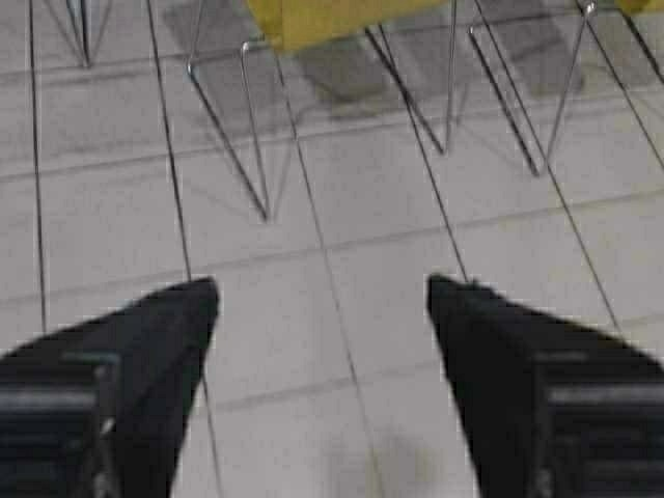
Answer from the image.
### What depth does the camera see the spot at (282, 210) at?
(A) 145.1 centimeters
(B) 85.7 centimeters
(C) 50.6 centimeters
A

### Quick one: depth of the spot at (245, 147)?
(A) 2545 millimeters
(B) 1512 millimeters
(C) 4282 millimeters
B

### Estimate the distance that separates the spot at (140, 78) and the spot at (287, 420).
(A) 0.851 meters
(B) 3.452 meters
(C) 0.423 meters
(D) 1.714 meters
A

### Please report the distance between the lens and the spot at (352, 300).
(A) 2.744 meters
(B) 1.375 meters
B

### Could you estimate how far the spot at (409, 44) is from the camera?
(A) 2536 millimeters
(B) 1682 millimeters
B

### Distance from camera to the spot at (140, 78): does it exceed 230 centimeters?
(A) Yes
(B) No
B

